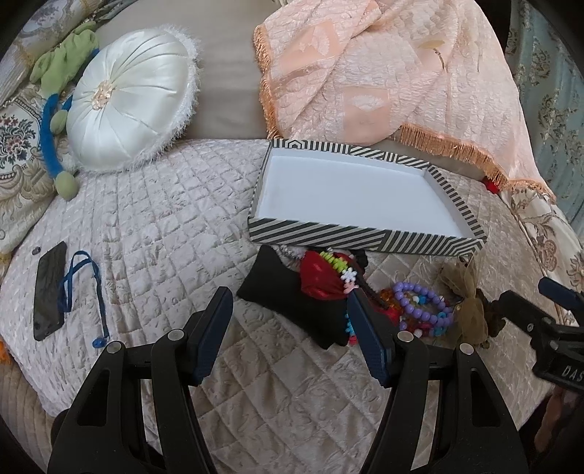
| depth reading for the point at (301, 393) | 5.9 inches |
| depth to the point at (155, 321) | 7.1 inches |
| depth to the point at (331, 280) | 7.1 inches |
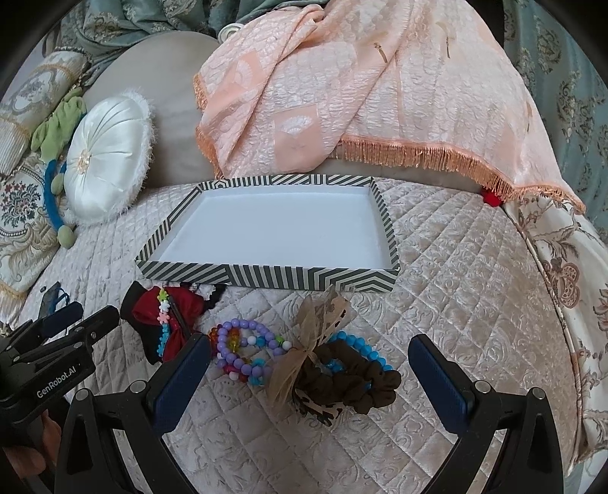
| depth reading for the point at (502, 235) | 12.6 inches |
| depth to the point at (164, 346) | 7.5 inches |
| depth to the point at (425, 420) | 6.0 inches |
